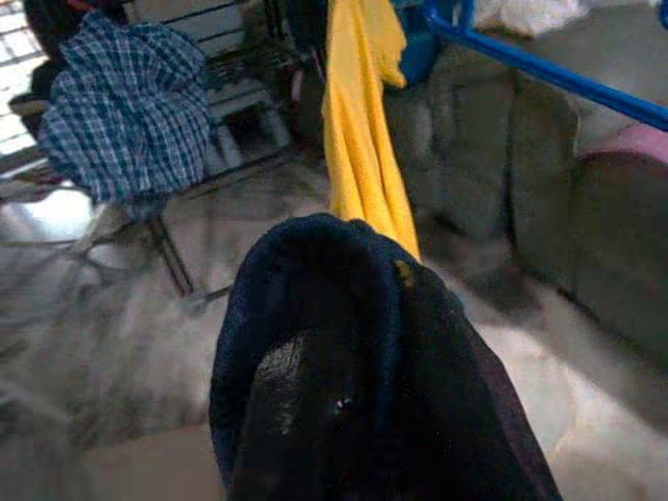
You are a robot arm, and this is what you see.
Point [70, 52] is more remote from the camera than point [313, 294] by 448 millimetres.
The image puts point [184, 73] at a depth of 644 millimetres.
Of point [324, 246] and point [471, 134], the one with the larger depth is point [471, 134].
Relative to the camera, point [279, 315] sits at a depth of 81 millimetres.
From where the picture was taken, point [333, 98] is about 591 millimetres away.
